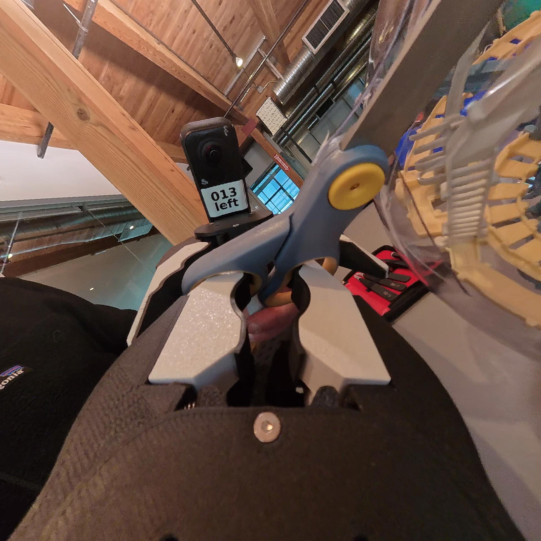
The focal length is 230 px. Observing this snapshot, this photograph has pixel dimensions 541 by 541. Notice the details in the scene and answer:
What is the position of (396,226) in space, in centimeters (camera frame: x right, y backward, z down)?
(6.7, -12.1, -2.3)

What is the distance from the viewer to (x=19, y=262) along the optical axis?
247.5 cm

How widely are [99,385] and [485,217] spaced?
107mm

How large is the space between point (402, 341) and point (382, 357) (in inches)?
0.42

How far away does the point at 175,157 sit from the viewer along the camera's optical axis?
4101 millimetres

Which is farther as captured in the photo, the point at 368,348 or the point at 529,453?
the point at 529,453

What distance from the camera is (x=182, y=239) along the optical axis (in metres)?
0.85

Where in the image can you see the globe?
(468,175)

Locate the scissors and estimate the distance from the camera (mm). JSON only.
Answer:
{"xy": [295, 234], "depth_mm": 89}

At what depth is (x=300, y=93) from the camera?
4782 mm

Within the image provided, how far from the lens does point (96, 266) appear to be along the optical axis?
308.3cm

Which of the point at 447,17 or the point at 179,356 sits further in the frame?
the point at 179,356

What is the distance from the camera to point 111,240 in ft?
11.43

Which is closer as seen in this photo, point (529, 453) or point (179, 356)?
point (179, 356)

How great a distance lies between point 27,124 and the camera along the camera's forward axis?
214.0 centimetres

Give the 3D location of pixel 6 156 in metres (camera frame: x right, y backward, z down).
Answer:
(-2.206, -1.900, -0.952)

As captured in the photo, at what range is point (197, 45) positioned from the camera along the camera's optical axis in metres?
3.08

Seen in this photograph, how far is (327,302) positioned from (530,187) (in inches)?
2.38
